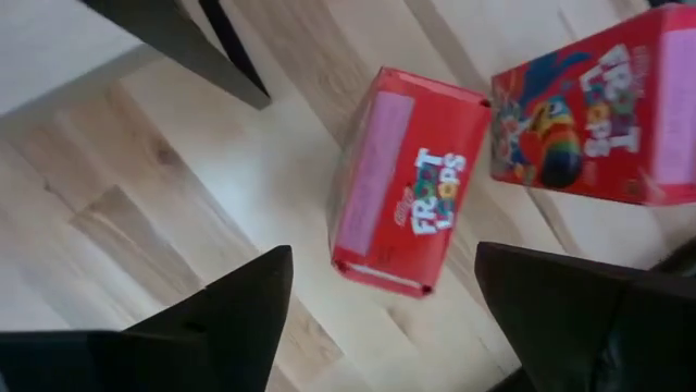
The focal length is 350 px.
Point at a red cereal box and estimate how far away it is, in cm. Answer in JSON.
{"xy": [593, 126], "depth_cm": 16.2}
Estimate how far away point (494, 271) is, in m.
0.095
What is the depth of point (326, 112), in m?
0.241
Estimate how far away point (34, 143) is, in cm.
22.4
